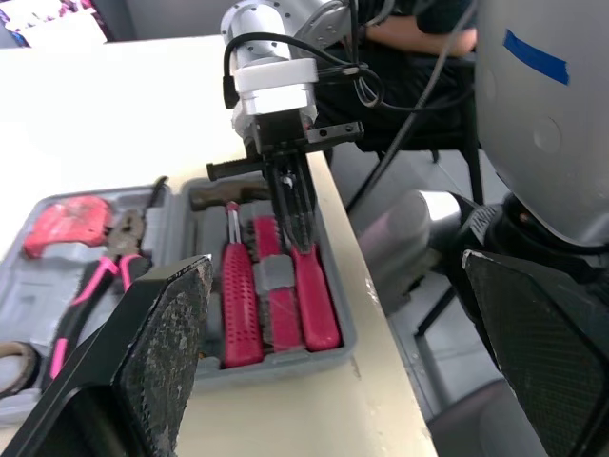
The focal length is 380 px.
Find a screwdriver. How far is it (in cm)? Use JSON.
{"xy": [242, 327], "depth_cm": 23.2}
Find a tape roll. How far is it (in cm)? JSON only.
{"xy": [24, 378], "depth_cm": 21.5}
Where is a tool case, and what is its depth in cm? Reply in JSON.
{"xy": [39, 288], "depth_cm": 25.8}
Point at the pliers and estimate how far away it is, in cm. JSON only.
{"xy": [124, 259], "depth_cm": 26.9}
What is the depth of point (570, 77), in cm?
16.8
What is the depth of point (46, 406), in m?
0.053
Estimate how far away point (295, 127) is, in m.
0.247
